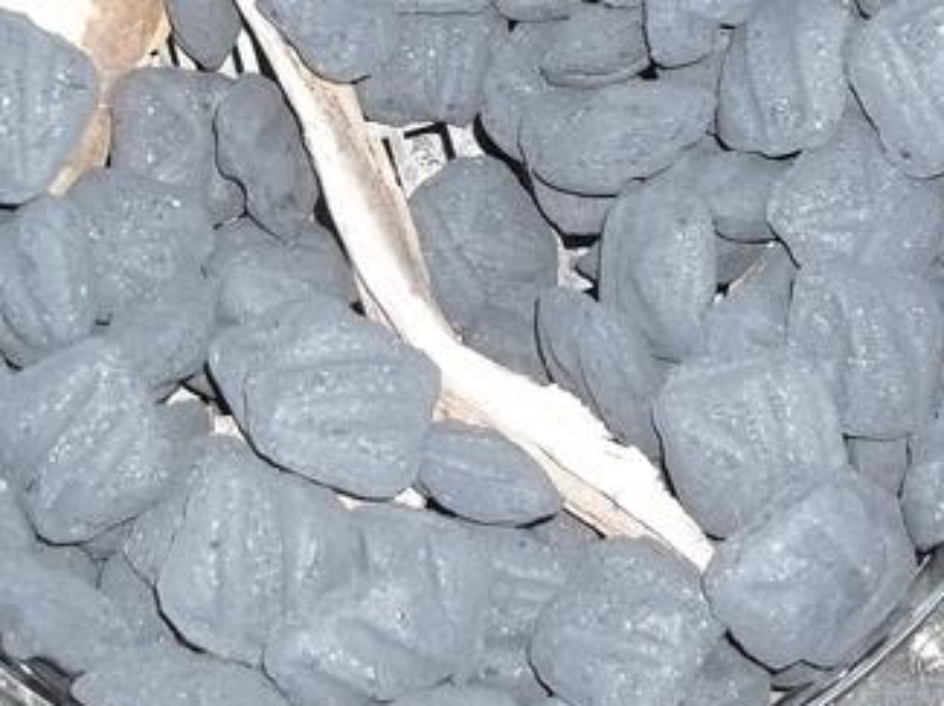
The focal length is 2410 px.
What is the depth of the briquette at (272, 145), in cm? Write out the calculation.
Opposite edges: (236, 77), (290, 235)
True span ≈ 5.0 cm
Span in the image = √((290 - 236)² + (235 - 77)²) = 167 px
Depth = focal length · true span / span in the image = 2410 · 5.0 / 167 = 72.2 cm
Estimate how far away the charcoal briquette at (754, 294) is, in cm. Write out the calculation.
Opposite edges: (764, 248), (763, 350)
True span ≈ 3.0 cm
Span in the image = √((764 - 763)² + (350 - 248)²) = 102 px
Depth = focal length · true span / span in the image = 2410 · 3.0 / 102 = 70.9 cm
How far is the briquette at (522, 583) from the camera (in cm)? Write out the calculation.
Opposite edges: (520, 529), (520, 644)
True span ≈ 3.3 cm
Span in the image = 644 - 529 = 115 px
Depth = focal length · true span / span in the image = 2410 · 3.3 / 115 = 69.2 cm
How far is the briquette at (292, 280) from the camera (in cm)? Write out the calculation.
Opposite edges: (209, 275), (349, 275)
True span ≈ 4.1 cm
Span in the image = 349 - 209 = 140 px
Depth = focal length · true span / span in the image = 2410 · 4.1 / 140 = 70.6 cm
